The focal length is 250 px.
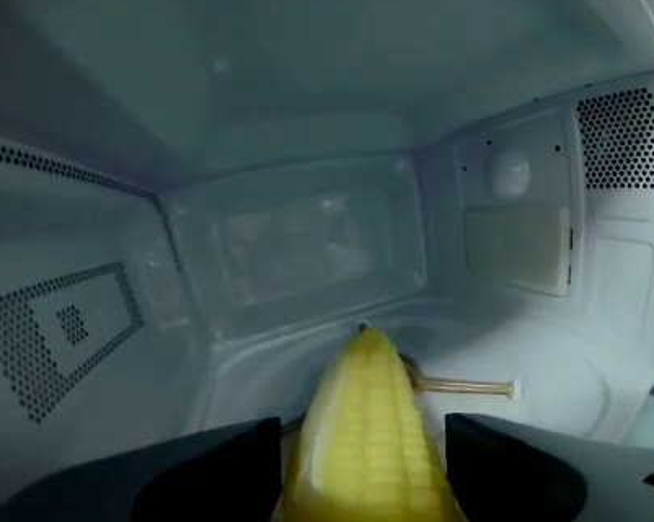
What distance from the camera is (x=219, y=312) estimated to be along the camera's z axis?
264mm

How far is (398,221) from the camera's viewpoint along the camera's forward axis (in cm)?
29.1

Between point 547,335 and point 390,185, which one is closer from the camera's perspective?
point 547,335

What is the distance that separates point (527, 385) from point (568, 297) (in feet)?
0.245

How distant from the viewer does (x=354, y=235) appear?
0.286 metres

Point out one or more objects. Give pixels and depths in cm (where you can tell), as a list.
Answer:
- small stick (460, 385): 13.5 cm
- yellow corn (372, 504)

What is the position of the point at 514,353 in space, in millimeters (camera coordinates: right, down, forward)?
(142, 67, 146)

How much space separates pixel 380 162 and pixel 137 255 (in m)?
0.256

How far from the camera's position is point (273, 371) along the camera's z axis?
210mm

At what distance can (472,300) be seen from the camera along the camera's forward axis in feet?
0.742

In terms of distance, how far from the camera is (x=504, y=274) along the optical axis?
0.186 meters

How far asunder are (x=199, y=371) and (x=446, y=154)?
32.6 cm

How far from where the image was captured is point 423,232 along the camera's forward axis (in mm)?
294

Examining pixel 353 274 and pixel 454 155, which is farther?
pixel 353 274

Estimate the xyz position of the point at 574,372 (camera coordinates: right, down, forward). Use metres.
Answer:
(0.160, 0.068, 0.101)

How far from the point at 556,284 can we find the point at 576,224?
49mm

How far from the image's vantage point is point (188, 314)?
23.8cm

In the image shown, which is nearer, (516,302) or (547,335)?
(547,335)
